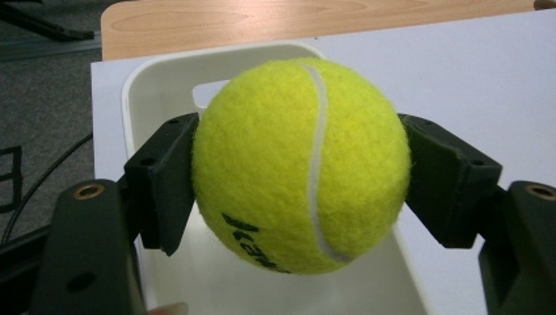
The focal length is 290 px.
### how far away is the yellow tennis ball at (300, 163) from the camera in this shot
5.8 cm

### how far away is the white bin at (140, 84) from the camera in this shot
13.5 cm

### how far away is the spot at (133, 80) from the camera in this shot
13.0 cm

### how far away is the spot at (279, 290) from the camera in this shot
18.3 cm

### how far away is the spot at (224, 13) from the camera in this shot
31.6 cm

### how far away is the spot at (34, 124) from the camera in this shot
94.5 cm

